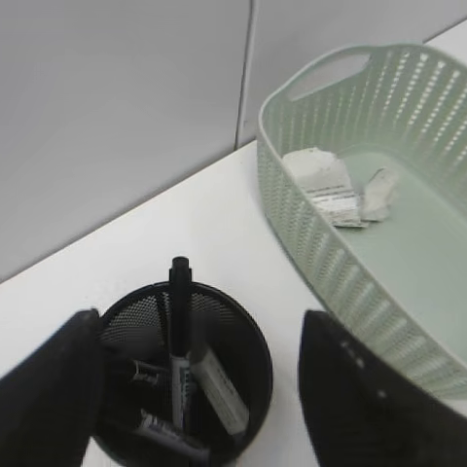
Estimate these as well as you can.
How far would my fingertips travel in a straight line to get to the basket at (421,302)? No need to be exact. Answer in a sentence.
The basket at (421,302) sits 252 mm from the gripper's fingertips.
Move the end effector until it points at the grey eraser at (220,390) — how far in each direction, sideways and vertical? No need to be exact. Answer in a sentence.
In the wrist camera view, aligning the jaws with the grey eraser at (220,390) takes a move of 10 mm right and 65 mm down.
Please find the distance between the black pen at (178,331) and the gripper's fingertips. No need to be exact. Answer in a sentence.
The distance separating the black pen at (178,331) from the fingertips is 96 mm.
Where is the pen holder at (252,335) left-right relative to the gripper fingers, and how far? No need to be exact. Answer in a sentence.
The arm's lateral step to align the jaws with the pen holder at (252,335) is 25 mm right.
Report the distance the grey eraser at (220,390) lies ahead of the fingertips along the gripper's heading. No need to be exact. Answer in a sentence.
The along-axis distance from the fingertips to the grey eraser at (220,390) works out to 63 mm.
